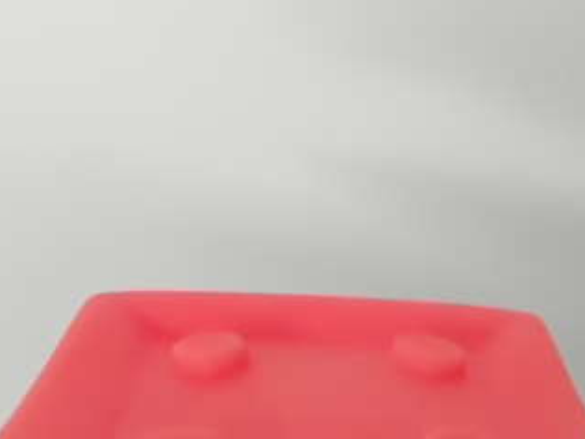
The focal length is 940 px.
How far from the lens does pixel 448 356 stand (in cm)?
9.5

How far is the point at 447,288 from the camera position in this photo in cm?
24.5

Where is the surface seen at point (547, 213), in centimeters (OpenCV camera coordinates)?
(6.6, -0.1, 24.0)

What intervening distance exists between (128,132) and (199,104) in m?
0.02

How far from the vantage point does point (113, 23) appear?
234 mm

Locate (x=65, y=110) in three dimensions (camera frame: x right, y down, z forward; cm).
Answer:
(-5.6, -2.7, 23.8)

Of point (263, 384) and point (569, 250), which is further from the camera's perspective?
point (569, 250)

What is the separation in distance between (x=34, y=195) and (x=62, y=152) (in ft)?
0.04

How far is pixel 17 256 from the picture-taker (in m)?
0.25

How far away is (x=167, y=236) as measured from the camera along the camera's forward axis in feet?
0.80

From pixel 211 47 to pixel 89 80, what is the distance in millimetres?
31

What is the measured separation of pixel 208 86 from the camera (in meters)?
0.24

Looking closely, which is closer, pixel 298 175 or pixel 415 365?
pixel 415 365

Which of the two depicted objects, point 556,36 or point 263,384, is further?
point 556,36

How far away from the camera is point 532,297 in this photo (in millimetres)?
245

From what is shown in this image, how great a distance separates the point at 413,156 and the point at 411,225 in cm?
1.8

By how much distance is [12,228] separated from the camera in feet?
0.80

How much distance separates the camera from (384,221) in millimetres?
242

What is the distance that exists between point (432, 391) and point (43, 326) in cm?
17.9

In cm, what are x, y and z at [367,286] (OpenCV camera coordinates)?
(2.0, 1.8, 24.6)

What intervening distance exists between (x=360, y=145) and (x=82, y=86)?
0.230 feet
